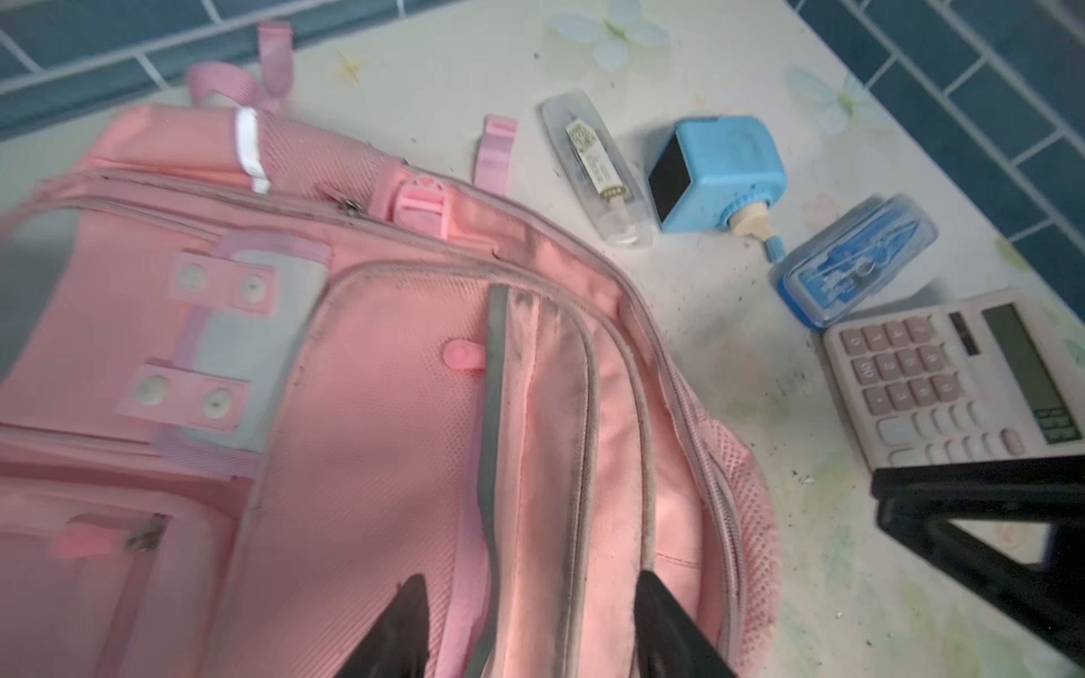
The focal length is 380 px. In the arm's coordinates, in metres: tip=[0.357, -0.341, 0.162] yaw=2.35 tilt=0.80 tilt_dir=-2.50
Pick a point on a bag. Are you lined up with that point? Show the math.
Bag: at (382, 439)
Spot straight below the gripper: (499, 552)
Offset right in the image ≈ -0.057 m
Offset up in the image ≈ 0.046 m
Image right, in the arm's axes = (cos(yaw), sin(yaw)) = (cos(2.35), sin(2.35)) = (-0.703, 0.711)
Image up, in the arm's axes = (-sin(yaw), cos(yaw)) = (-0.711, -0.703)
Move = offset right × image right + offset up × image up = -0.057 × (-0.703, 0.711) + 0.046 × (-0.711, -0.703) = (0.007, -0.073) m
Target = tip + move = (0.357, -0.341) + (0.007, -0.073) = (0.364, -0.414) m
Distance to move = √(0.007² + (-0.073)²) = 0.073 m
Lined up (within 0.02 m)? 0.073 ≥ 0.02, so no
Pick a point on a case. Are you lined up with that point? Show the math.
Case: at (597, 170)
Spot straight below the gripper: (499, 552)
Offset right in the image ≈ 0.075 m
Offset up in the image ≈ 0.251 m
Image right, in the arm's axes = (cos(yaw), sin(yaw)) = (cos(2.35), sin(2.35)) = (-0.703, 0.711)
Image up, in the arm's axes = (-sin(yaw), cos(yaw)) = (-0.711, -0.703)
Move = offset right × image right + offset up × image up = 0.075 × (-0.703, 0.711) + 0.251 × (-0.711, -0.703) = (-0.231, -0.123) m
Target = tip + move = (0.357, -0.341) + (-0.231, -0.123) = (0.126, -0.464) m
Distance to move = √((-0.231)² + (-0.123)²) = 0.262 m
Lined up (within 0.02 m)? 0.262 ≥ 0.02, so no
